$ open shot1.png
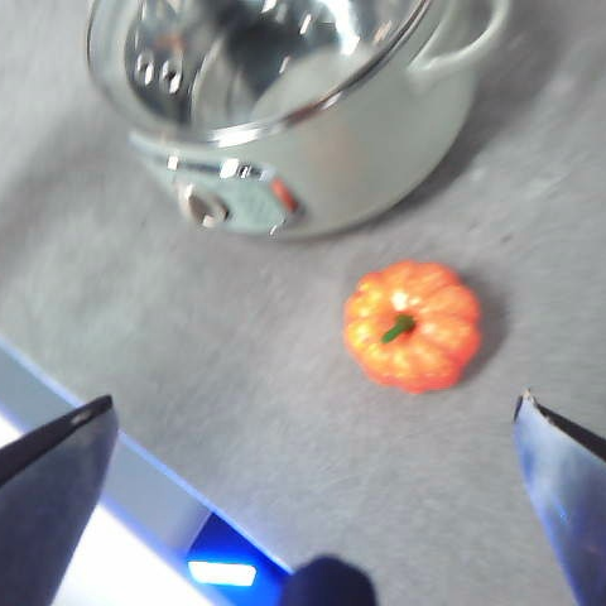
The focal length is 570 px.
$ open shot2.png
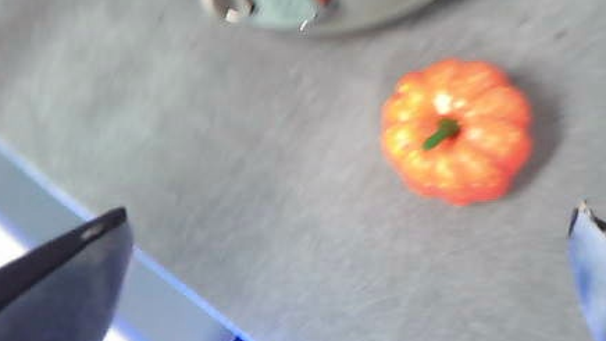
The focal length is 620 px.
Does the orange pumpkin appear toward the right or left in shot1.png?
right

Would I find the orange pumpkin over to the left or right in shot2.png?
right

